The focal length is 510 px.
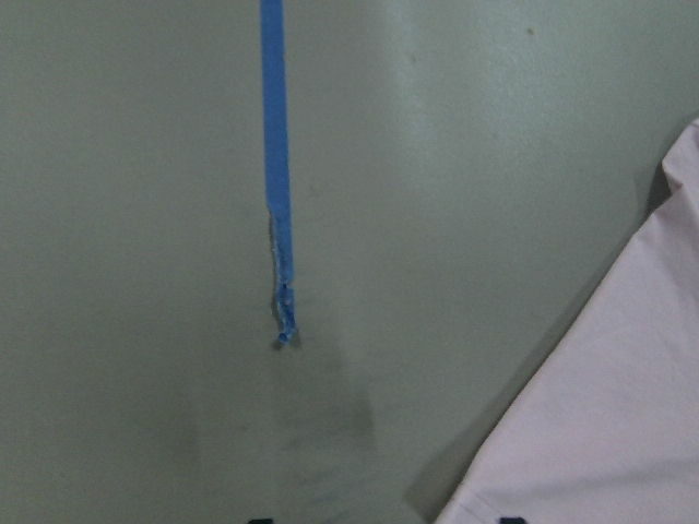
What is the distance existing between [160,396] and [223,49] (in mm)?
146

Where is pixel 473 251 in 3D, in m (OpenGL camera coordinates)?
(0.053, 0.006, -0.217)

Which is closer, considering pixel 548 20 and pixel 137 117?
pixel 137 117

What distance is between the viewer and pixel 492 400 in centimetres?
20.8

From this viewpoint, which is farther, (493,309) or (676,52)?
(676,52)

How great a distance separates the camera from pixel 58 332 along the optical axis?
0.623ft

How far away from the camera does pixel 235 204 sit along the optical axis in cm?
20.7

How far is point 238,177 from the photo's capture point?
0.687 feet

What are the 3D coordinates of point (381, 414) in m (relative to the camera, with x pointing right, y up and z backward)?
(0.012, -0.059, -0.200)

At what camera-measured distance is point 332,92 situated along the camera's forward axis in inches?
8.71

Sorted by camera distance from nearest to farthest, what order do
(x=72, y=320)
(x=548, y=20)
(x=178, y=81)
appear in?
(x=72, y=320)
(x=178, y=81)
(x=548, y=20)

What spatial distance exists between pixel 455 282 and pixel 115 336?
0.448 ft

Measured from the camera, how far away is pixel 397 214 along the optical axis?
0.215m

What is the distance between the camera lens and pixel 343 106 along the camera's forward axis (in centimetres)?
22.1

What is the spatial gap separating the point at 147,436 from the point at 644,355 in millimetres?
206

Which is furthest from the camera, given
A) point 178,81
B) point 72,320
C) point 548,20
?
point 548,20

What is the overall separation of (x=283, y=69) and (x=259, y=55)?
0.039 feet

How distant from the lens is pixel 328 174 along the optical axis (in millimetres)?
215

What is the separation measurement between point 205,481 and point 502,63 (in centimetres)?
21.8

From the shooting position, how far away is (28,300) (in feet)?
0.625

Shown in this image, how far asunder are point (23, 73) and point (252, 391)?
15.8 centimetres

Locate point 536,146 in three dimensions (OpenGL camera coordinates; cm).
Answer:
(8.4, 5.3, -22.9)

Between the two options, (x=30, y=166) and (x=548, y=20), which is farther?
(x=548, y=20)
